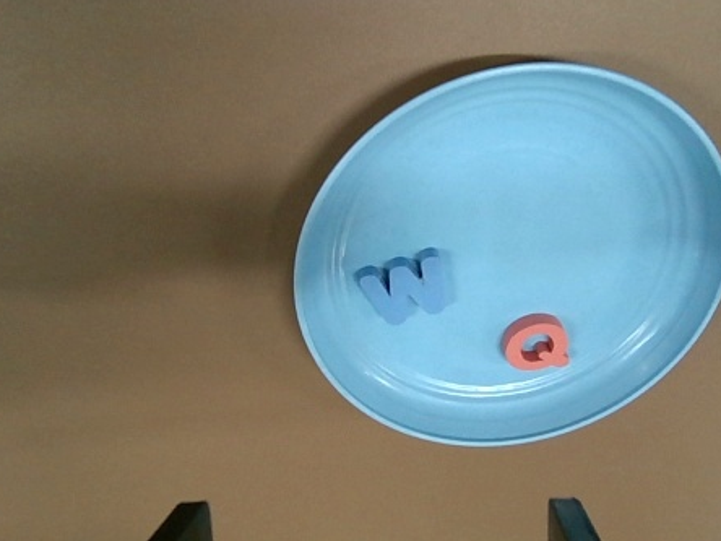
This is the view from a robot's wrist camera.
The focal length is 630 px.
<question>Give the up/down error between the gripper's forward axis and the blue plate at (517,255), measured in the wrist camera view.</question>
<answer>Nudge it 5.8 cm up.</answer>
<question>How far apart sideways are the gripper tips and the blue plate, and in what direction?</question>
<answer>About 5.6 cm to the right, I think.</answer>
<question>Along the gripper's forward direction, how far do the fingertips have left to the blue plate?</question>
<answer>The blue plate: 13.9 cm.</answer>
